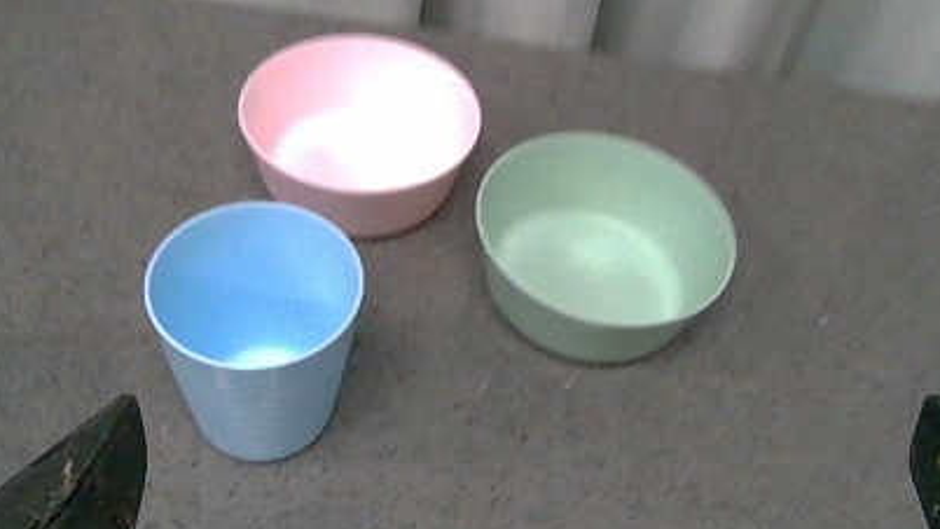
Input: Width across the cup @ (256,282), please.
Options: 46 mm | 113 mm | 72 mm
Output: 72 mm
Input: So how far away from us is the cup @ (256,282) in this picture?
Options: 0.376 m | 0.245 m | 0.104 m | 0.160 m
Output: 0.376 m
